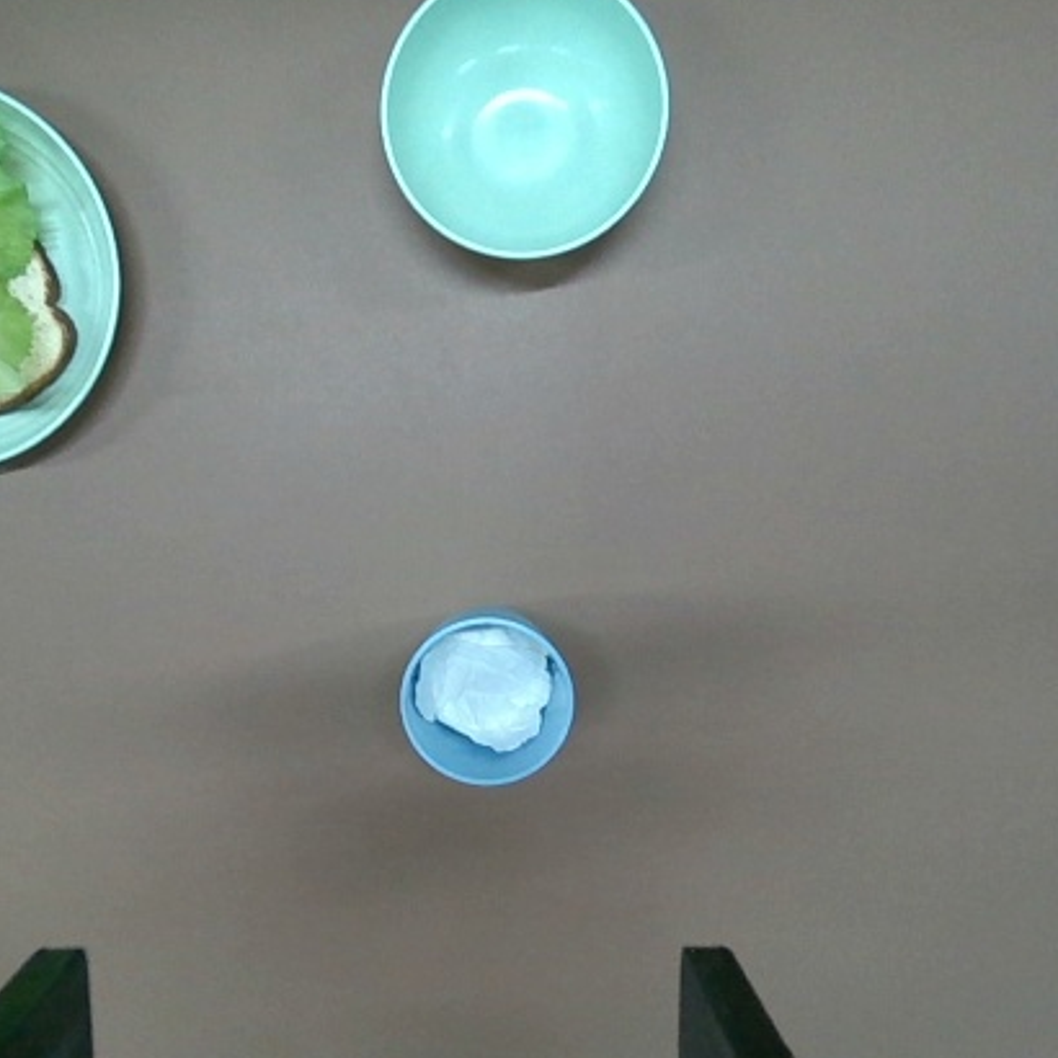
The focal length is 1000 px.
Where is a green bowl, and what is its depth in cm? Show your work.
Position in the image: (527, 78)
Edges: (383, 109), (667, 109)
Span in pixels = 667 - 383 = 284 px
Actual span ≈ 13.7 cm
Depth = focal length × actual span / span in pixels = 1000 × 13.7 / 284 = 48.2 cm
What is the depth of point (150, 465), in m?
0.550
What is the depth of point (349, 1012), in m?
0.590
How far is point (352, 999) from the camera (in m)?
0.589
